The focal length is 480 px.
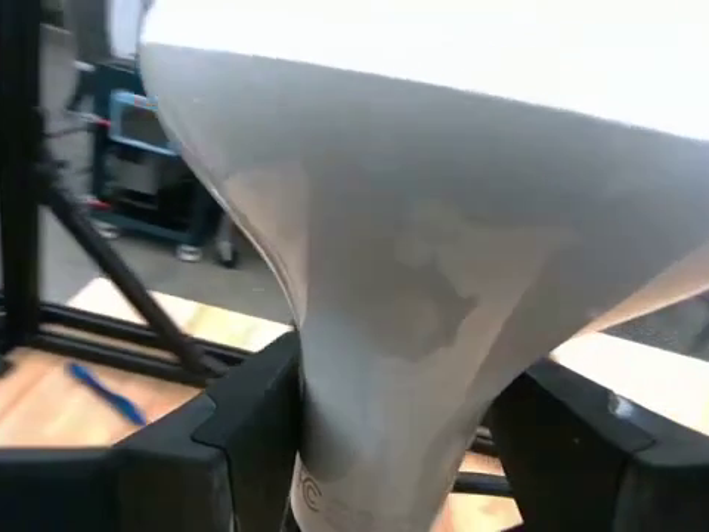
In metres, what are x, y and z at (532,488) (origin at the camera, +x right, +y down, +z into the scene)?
(0.031, 0.038, 0.081)

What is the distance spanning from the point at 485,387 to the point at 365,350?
0.066ft

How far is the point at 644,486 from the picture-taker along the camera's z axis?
0.181 feet

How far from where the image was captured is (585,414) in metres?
0.067

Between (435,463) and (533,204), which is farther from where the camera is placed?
(435,463)

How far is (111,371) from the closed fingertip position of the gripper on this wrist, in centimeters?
57.2

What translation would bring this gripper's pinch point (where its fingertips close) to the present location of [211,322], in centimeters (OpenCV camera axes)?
(-22.6, 6.7, 60.8)

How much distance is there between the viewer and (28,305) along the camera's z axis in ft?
1.820

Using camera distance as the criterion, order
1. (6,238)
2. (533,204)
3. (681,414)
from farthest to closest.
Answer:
(681,414)
(6,238)
(533,204)

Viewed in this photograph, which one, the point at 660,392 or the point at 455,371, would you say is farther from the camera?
the point at 660,392

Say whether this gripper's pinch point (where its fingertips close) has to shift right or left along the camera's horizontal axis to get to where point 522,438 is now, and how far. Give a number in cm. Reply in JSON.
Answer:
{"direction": "right", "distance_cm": 2.1}

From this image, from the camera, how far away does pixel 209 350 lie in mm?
622

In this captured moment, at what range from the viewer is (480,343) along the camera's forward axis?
6.8cm

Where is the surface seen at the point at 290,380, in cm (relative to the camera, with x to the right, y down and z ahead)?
(-1.1, 2.0, 8.4)

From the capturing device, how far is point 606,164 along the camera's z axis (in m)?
0.052

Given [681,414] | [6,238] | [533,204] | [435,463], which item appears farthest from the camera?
[681,414]

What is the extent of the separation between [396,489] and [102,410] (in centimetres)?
54.1

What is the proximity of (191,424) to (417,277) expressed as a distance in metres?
0.036

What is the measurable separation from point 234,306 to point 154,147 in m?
0.843

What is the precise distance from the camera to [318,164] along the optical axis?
57 mm

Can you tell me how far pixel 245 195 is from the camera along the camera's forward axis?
64 mm

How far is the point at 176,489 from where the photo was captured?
0.140 ft

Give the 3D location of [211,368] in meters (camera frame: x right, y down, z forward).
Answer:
(-0.178, 0.128, 0.589)

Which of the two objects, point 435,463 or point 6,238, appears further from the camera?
point 6,238

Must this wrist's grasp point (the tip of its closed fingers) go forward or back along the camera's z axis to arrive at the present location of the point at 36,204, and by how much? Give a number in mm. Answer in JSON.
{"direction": "forward", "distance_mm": 393}

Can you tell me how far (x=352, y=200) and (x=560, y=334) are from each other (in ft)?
0.115

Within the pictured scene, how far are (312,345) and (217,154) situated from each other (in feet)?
0.110
